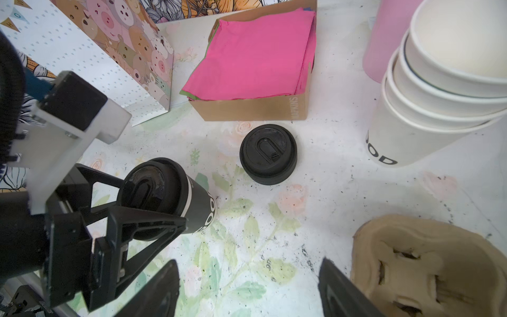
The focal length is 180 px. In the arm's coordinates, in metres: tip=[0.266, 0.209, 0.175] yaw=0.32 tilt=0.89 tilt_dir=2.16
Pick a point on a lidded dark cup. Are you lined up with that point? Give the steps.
Lidded dark cup: pixel (202, 208)
Spot straight below the gripper: (288, 252)
Error right in the image ≈ -0.099 m
Error up in the image ≈ 0.050 m
Image right, in the arm's axes = (cos(yaw), sin(yaw)) = (cos(0.32), sin(0.32)) = (0.949, 0.315)
Image up, in the arm's axes = (-sin(yaw), cos(yaw)) = (-0.315, 0.949)
Move = error right × image right + error up × image up = -0.099 × (0.949, 0.315) + 0.050 × (-0.315, 0.949) = (-0.110, 0.016) m
Goal = tip + move = (0.266, 0.209) + (-0.110, 0.016) = (0.156, 0.225) m
Length of the move = √((-0.110)² + 0.016²) = 0.111 m
Lined up (within 0.02 m)? 0.111 ≥ 0.02, so no
